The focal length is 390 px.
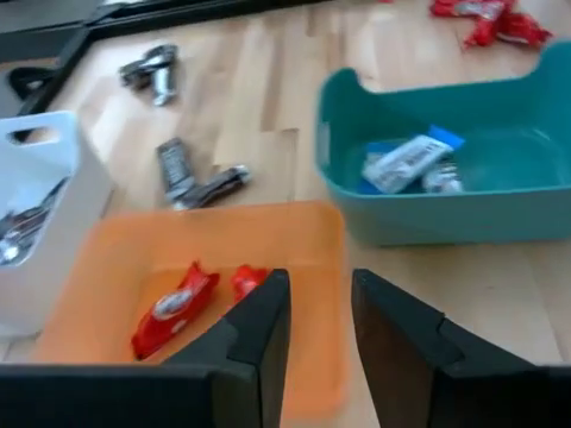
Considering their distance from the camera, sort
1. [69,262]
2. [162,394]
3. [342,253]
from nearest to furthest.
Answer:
[162,394] → [342,253] → [69,262]

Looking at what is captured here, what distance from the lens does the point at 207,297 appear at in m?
0.28

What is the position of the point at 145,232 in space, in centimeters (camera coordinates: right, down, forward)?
(-10.7, 1.4, 29.4)

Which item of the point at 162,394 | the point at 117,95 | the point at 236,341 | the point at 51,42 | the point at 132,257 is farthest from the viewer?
the point at 51,42

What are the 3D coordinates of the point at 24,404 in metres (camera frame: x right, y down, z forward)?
(-0.025, 0.018, 0.036)

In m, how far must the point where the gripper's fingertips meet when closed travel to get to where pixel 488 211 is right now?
0.17

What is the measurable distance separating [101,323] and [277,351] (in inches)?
9.62

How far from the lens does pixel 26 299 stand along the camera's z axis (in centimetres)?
28.6

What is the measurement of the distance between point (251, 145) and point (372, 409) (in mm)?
269

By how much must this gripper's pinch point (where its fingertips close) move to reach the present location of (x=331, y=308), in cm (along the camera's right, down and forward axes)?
(2.2, 4.7, 16.5)

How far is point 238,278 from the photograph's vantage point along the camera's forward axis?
27.8 centimetres

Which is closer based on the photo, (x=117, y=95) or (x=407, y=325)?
(x=407, y=325)

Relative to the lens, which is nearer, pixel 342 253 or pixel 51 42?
pixel 342 253

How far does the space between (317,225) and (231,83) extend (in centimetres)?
28.8

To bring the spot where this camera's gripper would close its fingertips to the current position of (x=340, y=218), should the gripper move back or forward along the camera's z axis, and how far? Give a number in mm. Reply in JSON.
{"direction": "forward", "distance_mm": 130}

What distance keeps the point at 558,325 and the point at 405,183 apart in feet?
0.45

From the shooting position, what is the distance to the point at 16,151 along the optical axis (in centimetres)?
39.6

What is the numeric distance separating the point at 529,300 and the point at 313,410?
0.16m

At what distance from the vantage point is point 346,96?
0.33 m

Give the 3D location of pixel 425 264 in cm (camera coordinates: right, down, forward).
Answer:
(10.2, 3.7, 28.1)

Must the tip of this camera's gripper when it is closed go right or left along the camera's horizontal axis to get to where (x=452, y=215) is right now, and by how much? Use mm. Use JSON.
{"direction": "right", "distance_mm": 94}

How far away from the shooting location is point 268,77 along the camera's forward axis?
1.555 feet

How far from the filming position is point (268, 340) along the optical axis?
66 millimetres

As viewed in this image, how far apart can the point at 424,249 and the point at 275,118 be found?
21.9 centimetres

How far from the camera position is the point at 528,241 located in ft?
0.90

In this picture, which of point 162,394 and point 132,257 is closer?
point 162,394

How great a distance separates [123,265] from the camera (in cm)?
30.1
